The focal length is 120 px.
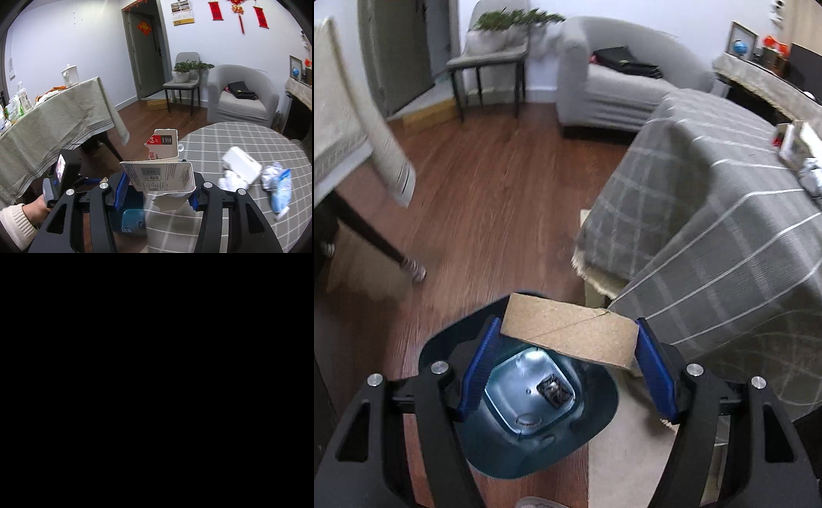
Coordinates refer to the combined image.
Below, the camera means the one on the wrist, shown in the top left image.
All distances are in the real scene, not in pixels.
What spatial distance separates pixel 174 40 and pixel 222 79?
0.914 m

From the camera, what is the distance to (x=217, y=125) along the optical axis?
0.349 m

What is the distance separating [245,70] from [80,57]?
2208 mm

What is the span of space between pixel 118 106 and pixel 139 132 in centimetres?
99.2

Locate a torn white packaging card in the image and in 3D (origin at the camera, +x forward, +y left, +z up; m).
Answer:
[160,175], at (0.098, -0.004, -0.038)

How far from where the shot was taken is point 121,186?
8.0cm

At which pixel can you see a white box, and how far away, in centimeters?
[241,165], 15.7 centimeters

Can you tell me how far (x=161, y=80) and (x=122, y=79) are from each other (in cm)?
113.5

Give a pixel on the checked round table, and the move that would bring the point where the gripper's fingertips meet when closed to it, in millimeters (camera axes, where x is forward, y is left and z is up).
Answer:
(234,140), offset (150, -215, 11)

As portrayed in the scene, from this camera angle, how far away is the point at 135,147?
1141 millimetres

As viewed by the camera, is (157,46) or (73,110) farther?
(157,46)

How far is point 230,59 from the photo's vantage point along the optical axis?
3.541 ft

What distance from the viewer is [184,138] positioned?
12.75 inches

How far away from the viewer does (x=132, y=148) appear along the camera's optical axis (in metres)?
1.142

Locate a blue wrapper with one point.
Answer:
(280, 192)

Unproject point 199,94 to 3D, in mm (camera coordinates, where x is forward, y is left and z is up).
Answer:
(1515, -604, 507)

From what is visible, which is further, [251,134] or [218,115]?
[218,115]

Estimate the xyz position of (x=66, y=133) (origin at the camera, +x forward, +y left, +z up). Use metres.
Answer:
(0.450, 0.420, -0.010)

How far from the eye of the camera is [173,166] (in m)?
0.090

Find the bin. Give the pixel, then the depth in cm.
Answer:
(132, 219), 55.8 cm

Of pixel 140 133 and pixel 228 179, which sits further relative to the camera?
pixel 140 133

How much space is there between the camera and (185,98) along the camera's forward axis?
1787 millimetres
